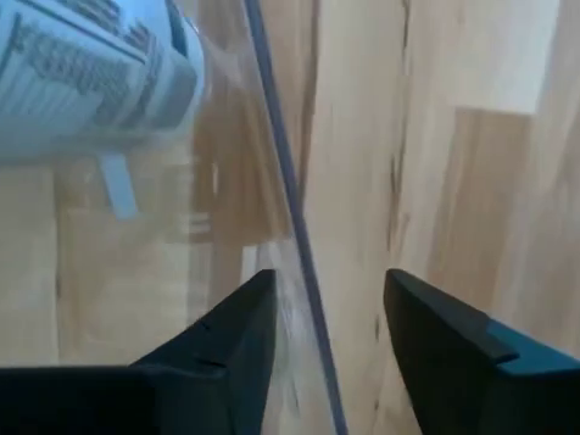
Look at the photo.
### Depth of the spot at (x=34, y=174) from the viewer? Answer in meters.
0.145 meters, roughly.

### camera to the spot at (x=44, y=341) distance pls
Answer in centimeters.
That's 16.1 centimeters.

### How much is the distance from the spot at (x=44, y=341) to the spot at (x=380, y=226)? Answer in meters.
It comes to 0.144 meters.

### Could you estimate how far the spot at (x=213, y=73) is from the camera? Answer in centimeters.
13.8 centimeters from the camera.

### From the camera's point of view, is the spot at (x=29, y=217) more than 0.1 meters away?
Yep.

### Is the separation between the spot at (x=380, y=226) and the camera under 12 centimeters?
Nope.

